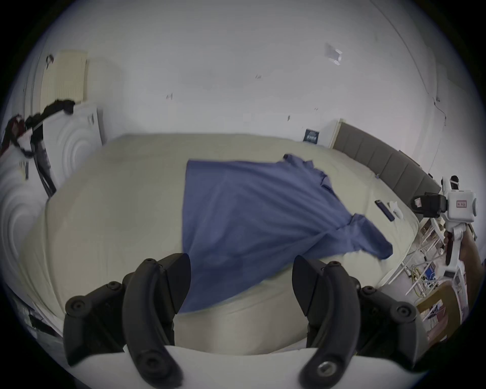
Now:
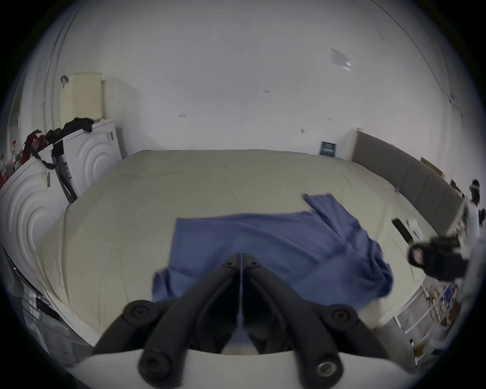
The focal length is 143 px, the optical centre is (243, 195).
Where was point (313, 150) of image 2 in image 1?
[297, 136]
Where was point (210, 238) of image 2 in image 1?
[218, 216]
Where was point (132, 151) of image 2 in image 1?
[112, 136]
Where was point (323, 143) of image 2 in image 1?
[307, 130]
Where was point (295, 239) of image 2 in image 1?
[297, 214]
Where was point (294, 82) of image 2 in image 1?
[283, 70]
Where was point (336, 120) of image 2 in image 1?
[321, 110]
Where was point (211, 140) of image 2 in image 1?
[198, 123]
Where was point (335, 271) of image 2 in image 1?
[336, 241]
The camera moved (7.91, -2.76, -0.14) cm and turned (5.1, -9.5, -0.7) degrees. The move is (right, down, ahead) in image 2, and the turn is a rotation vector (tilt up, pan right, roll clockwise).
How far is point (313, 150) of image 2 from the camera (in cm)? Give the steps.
Same point in image 1: (297, 136)
Lens distortion: too large to triangulate
Depth ≈ 117.9 cm
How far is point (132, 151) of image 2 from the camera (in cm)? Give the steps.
Same point in image 1: (112, 136)
Lens distortion: too large to triangulate
Depth ≈ 102.5 cm
